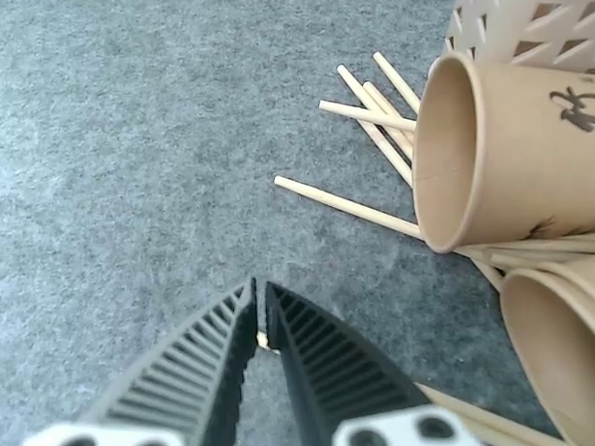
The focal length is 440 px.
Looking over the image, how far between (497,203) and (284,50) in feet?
0.57

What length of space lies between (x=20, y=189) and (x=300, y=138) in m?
0.15

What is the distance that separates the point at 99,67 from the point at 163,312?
0.17 m

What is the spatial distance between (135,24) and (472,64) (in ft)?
0.75

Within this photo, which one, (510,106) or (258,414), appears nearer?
(510,106)

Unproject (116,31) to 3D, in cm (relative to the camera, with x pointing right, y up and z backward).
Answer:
(-11.8, 12.4, -28.3)

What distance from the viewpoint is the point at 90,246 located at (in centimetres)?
21.0

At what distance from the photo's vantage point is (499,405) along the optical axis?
0.17 meters

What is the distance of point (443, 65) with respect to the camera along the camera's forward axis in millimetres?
167

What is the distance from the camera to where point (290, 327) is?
0.11 meters

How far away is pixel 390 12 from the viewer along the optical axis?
27.6cm

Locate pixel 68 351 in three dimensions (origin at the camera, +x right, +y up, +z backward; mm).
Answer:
(-98, -55, -187)

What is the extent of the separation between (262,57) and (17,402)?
21.5 centimetres

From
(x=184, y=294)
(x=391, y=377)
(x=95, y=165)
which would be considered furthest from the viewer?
(x=95, y=165)

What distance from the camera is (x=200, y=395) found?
8.4 cm

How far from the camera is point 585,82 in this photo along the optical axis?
5.78 inches

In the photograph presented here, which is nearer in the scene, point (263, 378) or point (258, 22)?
point (263, 378)

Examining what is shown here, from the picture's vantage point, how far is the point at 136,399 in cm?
8.4

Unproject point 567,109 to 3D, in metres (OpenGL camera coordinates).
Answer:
(0.086, 0.036, -0.140)

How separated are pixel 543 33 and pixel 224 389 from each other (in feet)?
0.51

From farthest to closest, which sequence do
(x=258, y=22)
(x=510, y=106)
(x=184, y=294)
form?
1. (x=258, y=22)
2. (x=184, y=294)
3. (x=510, y=106)

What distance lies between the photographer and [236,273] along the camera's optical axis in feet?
0.65

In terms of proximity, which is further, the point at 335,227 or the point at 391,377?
the point at 335,227
